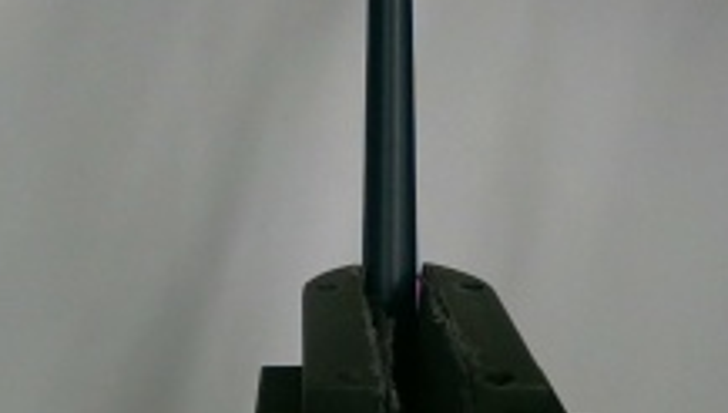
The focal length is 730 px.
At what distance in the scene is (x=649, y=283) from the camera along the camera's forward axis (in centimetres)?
21.4

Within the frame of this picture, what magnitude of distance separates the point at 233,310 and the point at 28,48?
10.3cm

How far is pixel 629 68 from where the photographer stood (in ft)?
0.782

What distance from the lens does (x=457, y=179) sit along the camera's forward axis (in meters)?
0.220

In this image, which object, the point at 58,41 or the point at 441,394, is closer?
the point at 441,394

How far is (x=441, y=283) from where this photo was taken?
9.8 centimetres

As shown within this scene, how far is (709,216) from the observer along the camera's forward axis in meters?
0.224

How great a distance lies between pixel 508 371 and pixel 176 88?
16.9cm

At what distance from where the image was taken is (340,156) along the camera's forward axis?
8.60 inches

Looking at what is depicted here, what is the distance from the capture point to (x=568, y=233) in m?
0.217

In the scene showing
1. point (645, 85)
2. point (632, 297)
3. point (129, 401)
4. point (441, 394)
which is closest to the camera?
point (441, 394)

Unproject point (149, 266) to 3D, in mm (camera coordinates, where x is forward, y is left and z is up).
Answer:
(202, 61, -17)

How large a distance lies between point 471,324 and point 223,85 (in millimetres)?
154

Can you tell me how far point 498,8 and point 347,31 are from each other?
0.049 m

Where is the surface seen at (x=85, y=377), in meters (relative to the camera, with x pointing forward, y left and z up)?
(0.190, 0.076, -0.046)

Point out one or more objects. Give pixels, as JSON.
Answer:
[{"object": "pencil", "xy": [390, 82]}]

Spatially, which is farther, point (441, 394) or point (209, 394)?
point (209, 394)

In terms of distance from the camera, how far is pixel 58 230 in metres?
0.203
